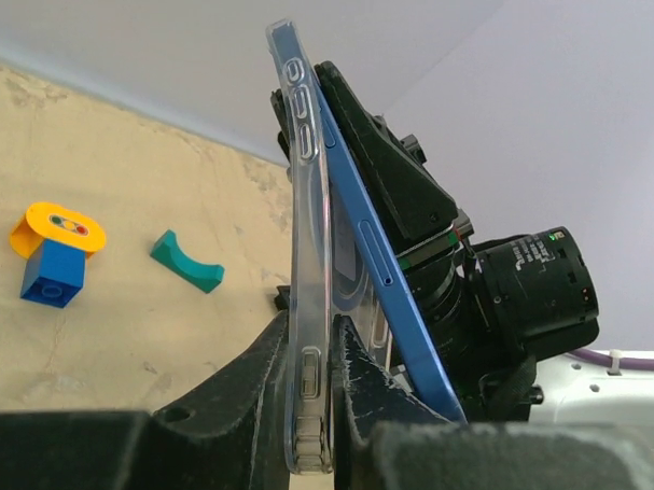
Which way, and how far, should the hand shift sideways to be centered on the blue phone in cm? Leave out the unit. Positive means right.

3.4

How far from the tips of my gripper is the teal curved block in cm? Leave out the unit.

37.6

Compute the depth of the blue phone in camera coordinates. (Unit: cm) Leave out the unit.

12.8

